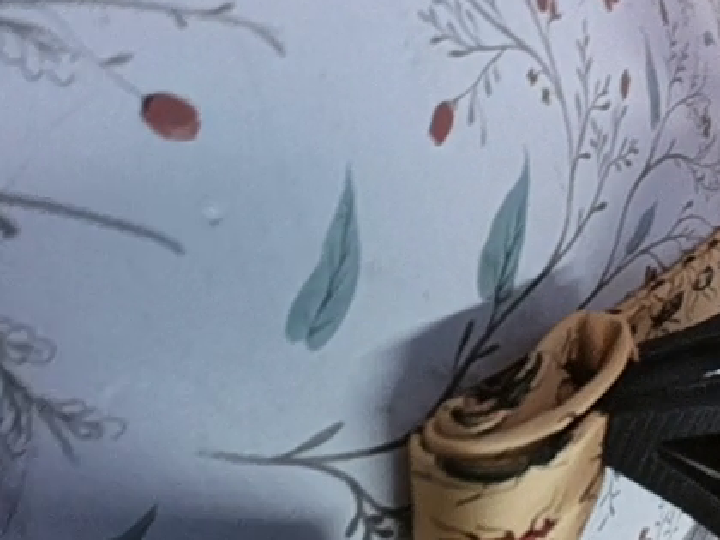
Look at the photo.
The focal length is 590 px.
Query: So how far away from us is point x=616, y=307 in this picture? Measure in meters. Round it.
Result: It's 0.16 meters away.
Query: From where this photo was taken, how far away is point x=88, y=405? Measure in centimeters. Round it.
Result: Roughly 6 centimeters.
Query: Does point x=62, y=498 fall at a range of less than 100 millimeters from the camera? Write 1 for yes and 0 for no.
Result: 1
